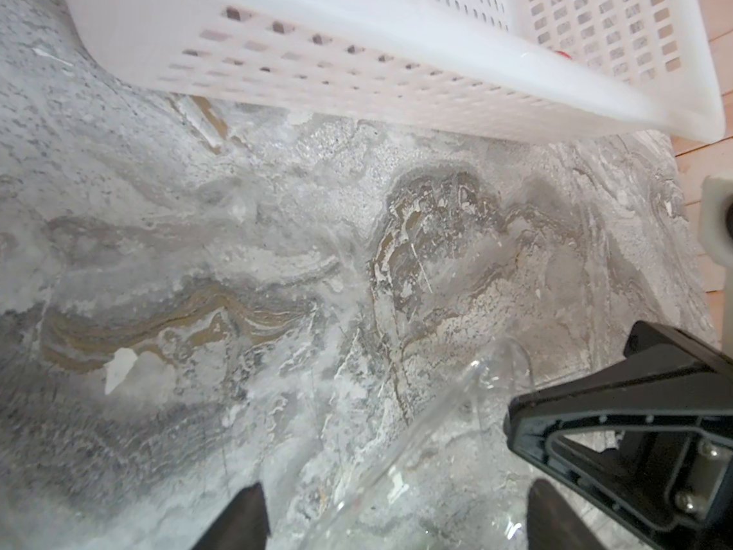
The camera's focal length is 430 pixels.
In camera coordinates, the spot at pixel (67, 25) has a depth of 6 inches.
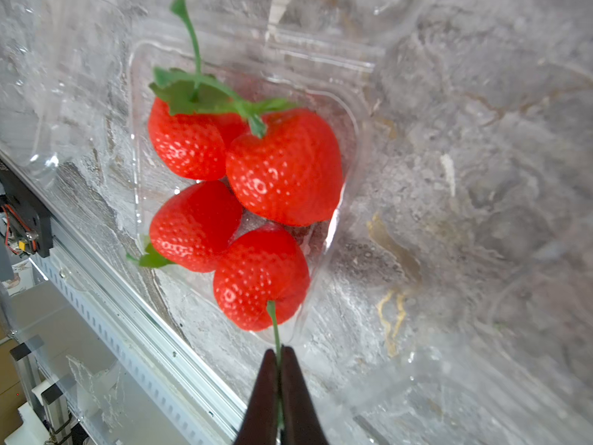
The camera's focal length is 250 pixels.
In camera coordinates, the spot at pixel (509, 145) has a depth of 3 inches.
